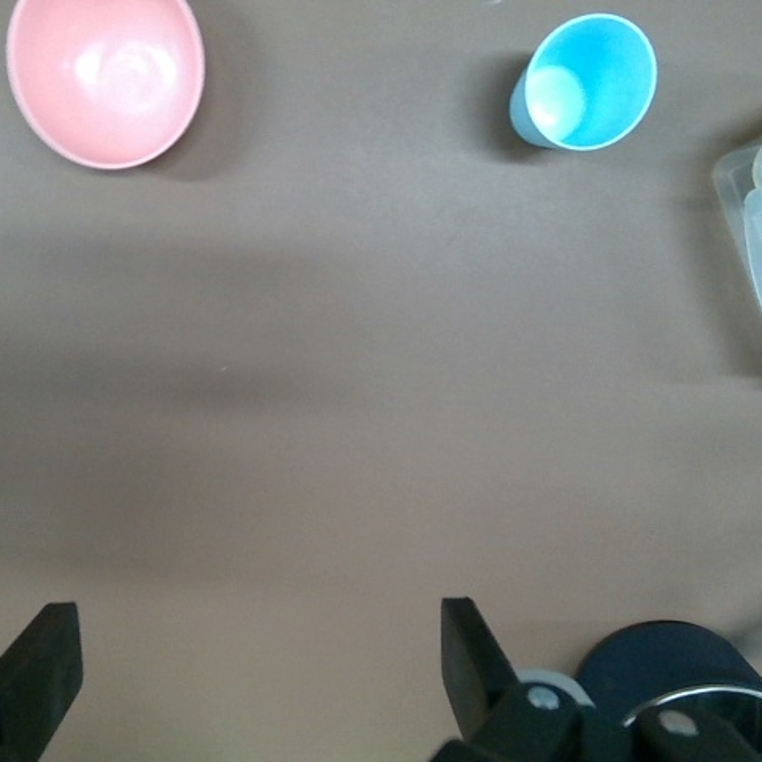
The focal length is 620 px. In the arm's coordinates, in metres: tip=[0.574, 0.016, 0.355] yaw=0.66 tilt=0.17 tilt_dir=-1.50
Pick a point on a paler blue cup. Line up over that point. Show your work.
Paler blue cup: at (588, 83)
Spot straight below the gripper: (329, 343)
Offset right in the picture ≈ 0.185 m
Offset up in the picture ≈ 0.193 m
Picture right, in the arm's axes = (cos(yaw), sin(yaw)) = (cos(0.66), sin(0.66)) = (0.790, 0.613)
Picture up, in the arm's axes = (-sin(yaw), cos(yaw)) = (-0.613, 0.790)
Move = offset right × picture right + offset up × picture up = 0.185 × (0.790, 0.613) + 0.193 × (-0.613, 0.790) = (0.028, 0.266) m
Goal = tip + move = (0.574, 0.016) + (0.028, 0.266) = (0.602, 0.282) m
Length of the move = √(0.028² + 0.266²) = 0.267 m
Already lined up (within 0.02 m)? 0.267 ≥ 0.02, so no
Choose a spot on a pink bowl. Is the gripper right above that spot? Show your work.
Pink bowl: at (103, 72)
Spot straight below the gripper: (329, 343)
Offset right in the picture ≈ -0.167 m
Offset up in the picture ≈ 0.208 m
Picture right, in the arm's axes = (cos(yaw), sin(yaw)) = (cos(0.66), sin(0.66)) = (0.790, 0.613)
Picture up, in the arm's axes = (-sin(yaw), cos(yaw)) = (-0.613, 0.790)
Move = offset right × picture right + offset up × picture up = -0.167 × (0.790, 0.613) + 0.208 × (-0.613, 0.790) = (-0.259, 0.062) m
Goal = tip + move = (0.574, 0.016) + (-0.259, 0.062) = (0.315, 0.078) m
Length of the move = √((-0.259)² + 0.062²) = 0.266 m
Lined up (within 0.02 m)? 0.266 ≥ 0.02, so no
